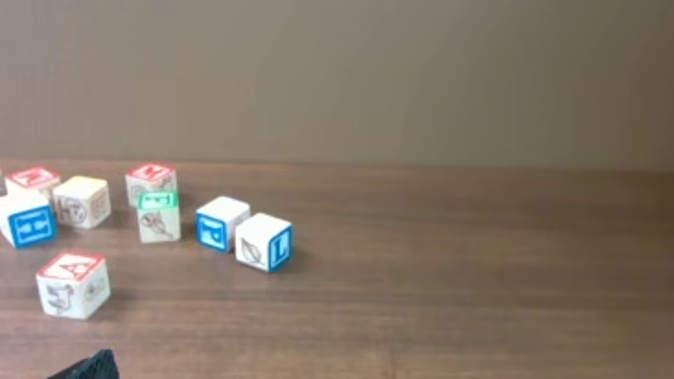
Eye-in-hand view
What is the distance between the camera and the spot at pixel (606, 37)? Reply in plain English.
Relative to the camera, the spot at pixel (606, 37) sits at a depth of 0.581 metres.

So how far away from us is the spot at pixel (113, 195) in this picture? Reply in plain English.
The spot at pixel (113, 195) is at a depth of 0.558 metres.

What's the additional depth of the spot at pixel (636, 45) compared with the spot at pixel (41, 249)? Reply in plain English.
Relative to the camera, the spot at pixel (636, 45) is deeper than the spot at pixel (41, 249) by 0.107 metres.

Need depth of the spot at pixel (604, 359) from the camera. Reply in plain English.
The spot at pixel (604, 359) appears at a camera distance of 0.373 metres.

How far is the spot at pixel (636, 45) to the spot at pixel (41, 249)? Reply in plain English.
A straight line from the spot at pixel (636, 45) to the spot at pixel (41, 249) would be 0.576 metres long.

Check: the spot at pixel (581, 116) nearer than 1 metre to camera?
yes

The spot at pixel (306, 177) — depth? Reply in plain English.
In camera coordinates, the spot at pixel (306, 177) has a depth of 0.603 metres.

